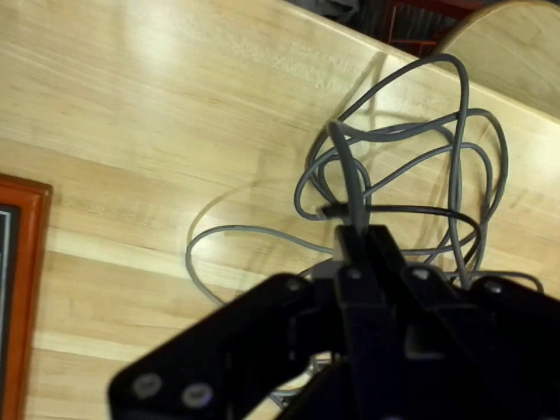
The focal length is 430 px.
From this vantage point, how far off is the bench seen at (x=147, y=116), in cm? The bench seen at (x=147, y=116) sits about 37.6 cm away.
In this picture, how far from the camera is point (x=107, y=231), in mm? Point (x=107, y=231) sits about 419 mm away.
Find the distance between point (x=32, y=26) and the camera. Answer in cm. 33.2 cm.
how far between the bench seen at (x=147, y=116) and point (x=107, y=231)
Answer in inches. roughly 4.9 in
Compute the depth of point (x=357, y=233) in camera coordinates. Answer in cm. I'd estimate 15.8 cm.
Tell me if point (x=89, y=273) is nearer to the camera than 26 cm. no
